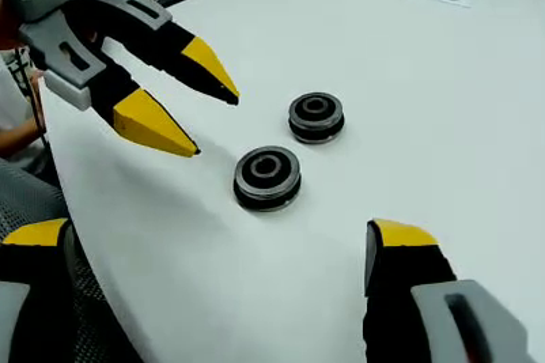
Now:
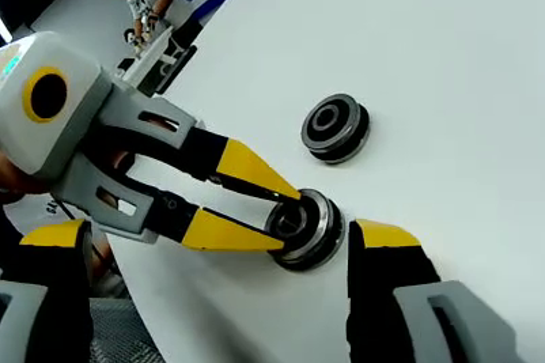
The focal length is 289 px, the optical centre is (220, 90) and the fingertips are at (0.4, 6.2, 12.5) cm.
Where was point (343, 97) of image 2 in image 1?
[333, 98]
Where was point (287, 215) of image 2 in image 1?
[264, 159]
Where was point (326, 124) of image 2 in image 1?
[314, 110]
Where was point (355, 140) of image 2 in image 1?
[328, 133]
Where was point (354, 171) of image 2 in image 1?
[317, 154]
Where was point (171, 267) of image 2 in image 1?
[106, 154]
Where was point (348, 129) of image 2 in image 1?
[328, 123]
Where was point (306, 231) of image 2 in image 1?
[274, 179]
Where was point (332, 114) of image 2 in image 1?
[321, 106]
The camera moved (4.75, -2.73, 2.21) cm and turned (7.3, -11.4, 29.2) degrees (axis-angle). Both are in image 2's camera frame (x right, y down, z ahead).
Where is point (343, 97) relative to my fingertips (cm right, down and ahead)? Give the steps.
Same point in image 1: (333, 98)
Lens distortion: small
Corrected for the turn = (333, 98) rotated by (-7.3, 11.4, -29.2) degrees = (401, 59)
Disparity in x = 401 − 343 = 58 px
Pixels from centre = 401 − 220 = 181 px
Depth = (focal length × move right − pixels from centre × move ahead) ÷ disparity = (289 × 4.75 − 181 × 2.21) ÷ 58 = (1372.75 − 400.01) ÷ 58 = 972.74 ÷ 58 = 16.8 cm
Right of the camera ≈ 7.6 cm
Down from the camera ≈ 0.4 cm
Offset = (right, down, depth) − fingertips = (7.6, 0.4, 16.8) − (0.4, 6.2, 12.5) = (7.2, -5.8, 4.3) cm
Between the fingers? no
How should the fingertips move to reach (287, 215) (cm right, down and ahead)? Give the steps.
Same point in image 1: (264, 159)
Lens distortion: significant, but it mostly cancels in the depth
Corrected for the turn = (264, 159) rotated by (-7.3, 11.4, -29.2) degrees = (367, 154)
Disparity in x = 367 − 287 = 80 px
Pixels from centre = 367 − 220 = 147 px
Depth = (focal length × move right − pixels from centre × move ahead) ÷ disparity = (289 × 4.75 − 147 × 2.21) ÷ 80 = (1372.75 − 324.87) ÷ 80 = 1047.88 ÷ 80 = 13.1 cm
Right of the camera ≈ 3.3 cm
Down from the camera ≈ 6.2 cm
Offset = (right, down, depth) − fingertips = (3.3, 6.2, 13.1) − (0.4, 6.2, 12.5) = (2.9, 0.0, 0.6) cm
Between the fingers? maybe
